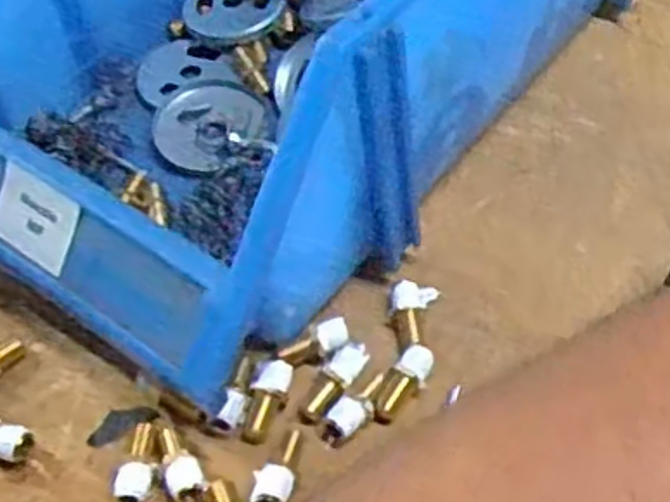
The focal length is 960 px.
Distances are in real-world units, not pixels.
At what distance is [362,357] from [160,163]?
13.6cm

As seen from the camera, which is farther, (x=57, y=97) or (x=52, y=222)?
(x=57, y=97)

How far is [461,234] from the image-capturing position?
406mm

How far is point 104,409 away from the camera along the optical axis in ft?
1.236

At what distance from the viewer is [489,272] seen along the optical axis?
0.395 meters

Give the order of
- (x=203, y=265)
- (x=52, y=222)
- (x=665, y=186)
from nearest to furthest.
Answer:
(x=203, y=265) < (x=52, y=222) < (x=665, y=186)

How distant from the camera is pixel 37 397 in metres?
0.390

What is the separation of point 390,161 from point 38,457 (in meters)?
0.161

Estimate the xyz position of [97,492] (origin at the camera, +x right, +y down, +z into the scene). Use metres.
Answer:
(-0.080, 0.082, 0.360)

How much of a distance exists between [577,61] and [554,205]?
0.311 ft

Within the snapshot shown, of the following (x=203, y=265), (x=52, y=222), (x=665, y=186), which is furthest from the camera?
(x=665, y=186)

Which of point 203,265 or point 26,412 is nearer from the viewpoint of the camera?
point 203,265

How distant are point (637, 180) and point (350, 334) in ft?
0.487

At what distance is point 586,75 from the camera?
1.508 feet

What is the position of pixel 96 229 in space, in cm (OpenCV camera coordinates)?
(-8.4, -0.9, 36.3)

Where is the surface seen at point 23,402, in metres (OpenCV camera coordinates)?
(-0.114, 0.055, 0.392)

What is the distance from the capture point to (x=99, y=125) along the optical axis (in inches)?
18.08

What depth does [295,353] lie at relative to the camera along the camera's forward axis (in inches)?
14.66

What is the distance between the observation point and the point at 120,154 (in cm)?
44.5

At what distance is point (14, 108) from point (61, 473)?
0.544 feet

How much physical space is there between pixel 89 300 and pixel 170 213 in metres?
0.055

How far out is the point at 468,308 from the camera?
1.263 ft
